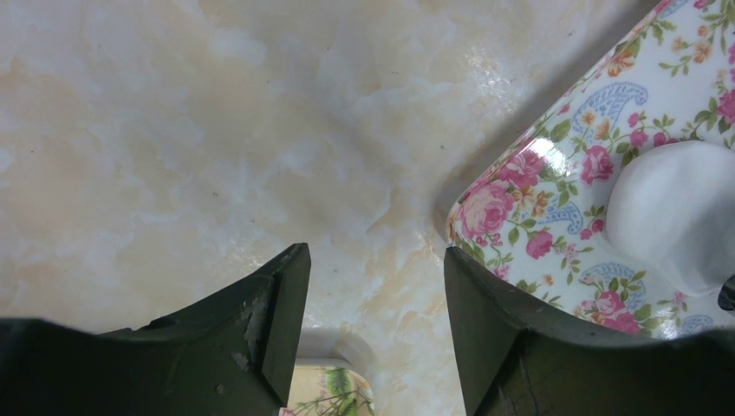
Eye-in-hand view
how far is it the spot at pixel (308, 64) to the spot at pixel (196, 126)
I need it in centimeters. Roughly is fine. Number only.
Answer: 6
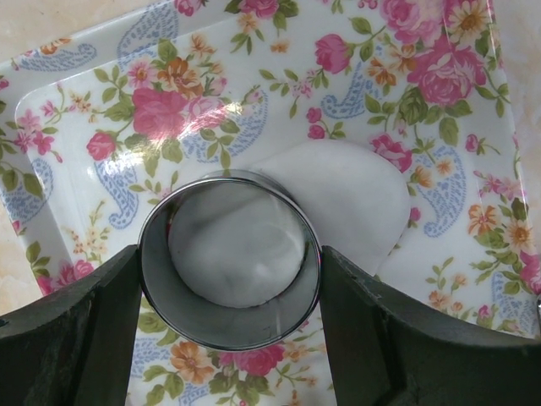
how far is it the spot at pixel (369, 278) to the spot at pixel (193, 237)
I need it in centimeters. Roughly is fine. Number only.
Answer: 9
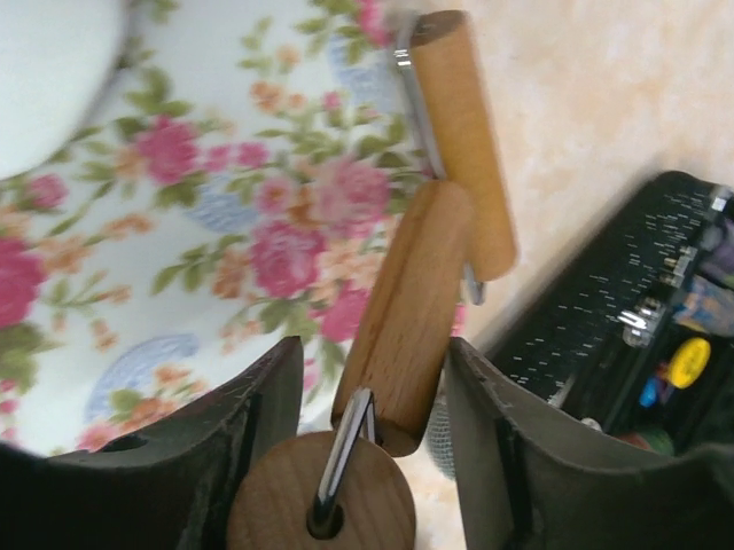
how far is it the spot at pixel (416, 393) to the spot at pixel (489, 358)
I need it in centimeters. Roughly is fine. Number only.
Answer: 16
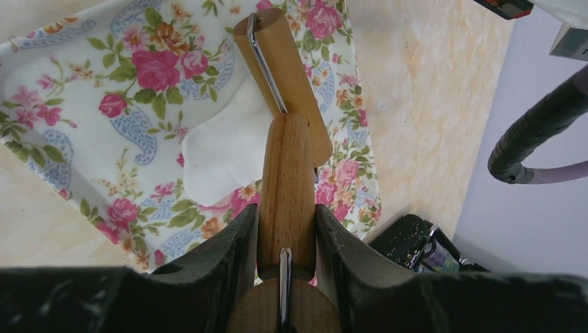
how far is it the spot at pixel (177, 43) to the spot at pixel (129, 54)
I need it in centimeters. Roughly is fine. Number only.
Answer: 3
